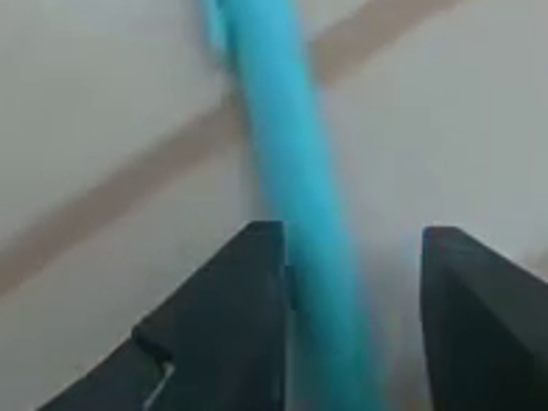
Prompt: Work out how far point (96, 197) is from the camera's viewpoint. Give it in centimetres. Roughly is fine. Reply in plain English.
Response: Close to 13 centimeters.

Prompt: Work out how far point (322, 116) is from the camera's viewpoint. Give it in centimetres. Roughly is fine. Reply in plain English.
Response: Close to 13 centimeters.

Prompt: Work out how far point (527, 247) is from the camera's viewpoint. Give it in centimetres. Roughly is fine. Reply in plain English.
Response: Close to 12 centimeters.

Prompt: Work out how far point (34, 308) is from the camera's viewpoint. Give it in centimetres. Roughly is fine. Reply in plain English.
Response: Close to 12 centimeters.

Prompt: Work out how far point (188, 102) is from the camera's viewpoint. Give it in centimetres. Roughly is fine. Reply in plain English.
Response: Close to 13 centimeters.

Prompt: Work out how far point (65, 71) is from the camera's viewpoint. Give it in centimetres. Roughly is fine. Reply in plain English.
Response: Close to 13 centimeters.

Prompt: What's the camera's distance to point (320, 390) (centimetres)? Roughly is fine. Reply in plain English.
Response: Estimated at 11 centimeters.

